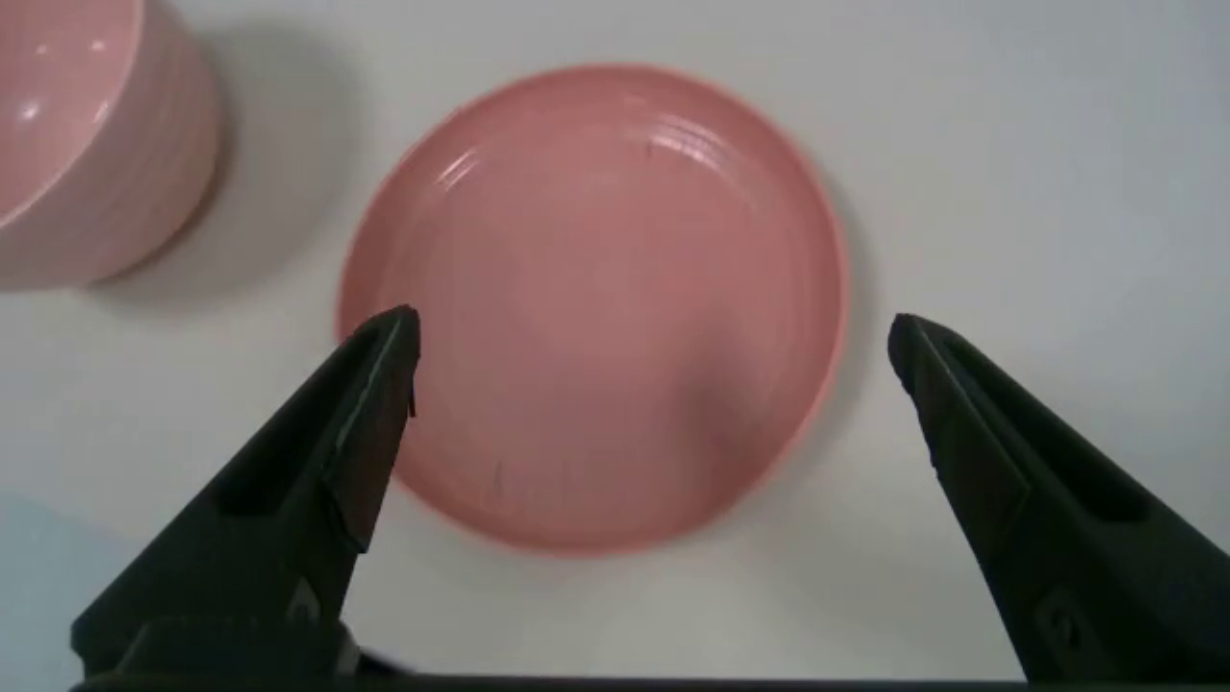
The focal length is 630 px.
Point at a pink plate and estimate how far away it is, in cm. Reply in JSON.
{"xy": [598, 304], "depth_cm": 24.8}
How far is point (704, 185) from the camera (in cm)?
25.1
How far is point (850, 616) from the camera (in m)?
0.201
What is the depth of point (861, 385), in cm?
22.3
